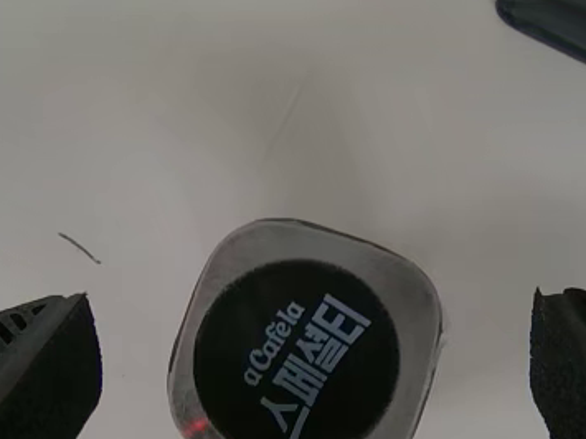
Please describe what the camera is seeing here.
A rounded-square container with a black circular top and pale Korean and English lettering is seen from above on a light, smooth surface. Dark gripper fingers show at the lower left and right edges. Part of another dark object is visible in the top right corner.
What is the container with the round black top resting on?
A pale, smooth surface.
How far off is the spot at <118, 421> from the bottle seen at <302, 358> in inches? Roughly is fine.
About 7 inches
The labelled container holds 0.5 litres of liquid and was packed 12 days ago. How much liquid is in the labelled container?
The labelled container holds 0.5 litres of liquid.
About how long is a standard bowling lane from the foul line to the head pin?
It is 60 feet, or about 18.3 metres.
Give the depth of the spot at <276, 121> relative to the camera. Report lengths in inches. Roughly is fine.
About 12 inches
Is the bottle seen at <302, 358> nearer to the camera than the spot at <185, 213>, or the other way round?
The bottle seen at <302, 358>
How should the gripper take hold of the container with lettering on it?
Gently, by its opposite sides.
